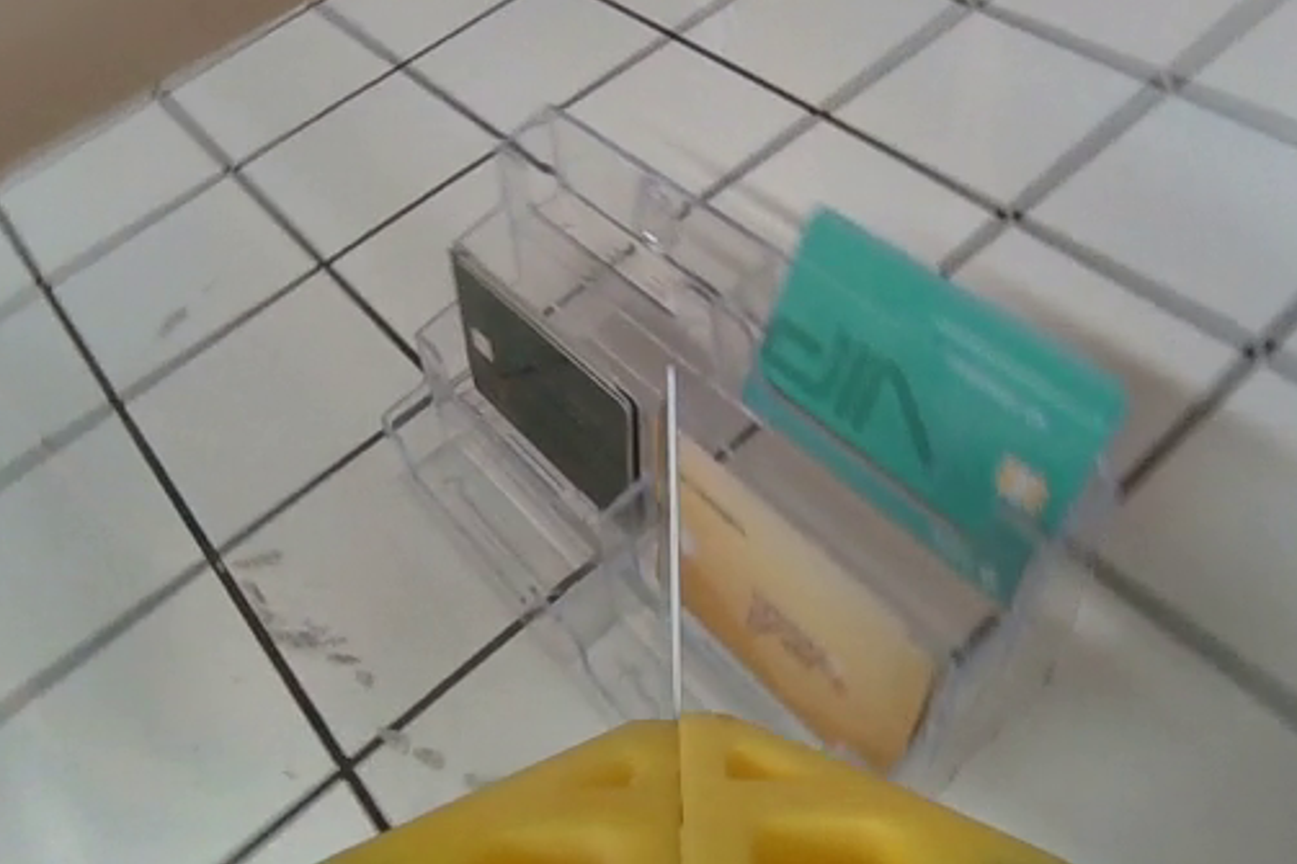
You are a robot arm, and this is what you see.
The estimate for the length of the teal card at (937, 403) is 8 centimetres.
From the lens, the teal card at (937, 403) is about 23 centimetres away.
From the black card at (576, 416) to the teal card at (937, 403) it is 11 centimetres.
